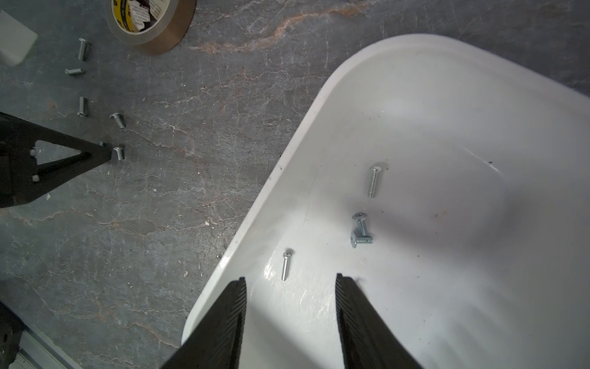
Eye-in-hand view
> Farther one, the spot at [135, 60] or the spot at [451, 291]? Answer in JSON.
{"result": "spot at [135, 60]"}
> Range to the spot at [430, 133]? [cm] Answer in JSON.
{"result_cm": 15.4}
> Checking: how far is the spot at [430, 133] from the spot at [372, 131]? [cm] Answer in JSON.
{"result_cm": 4.1}
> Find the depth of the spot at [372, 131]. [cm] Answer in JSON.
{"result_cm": 16.6}
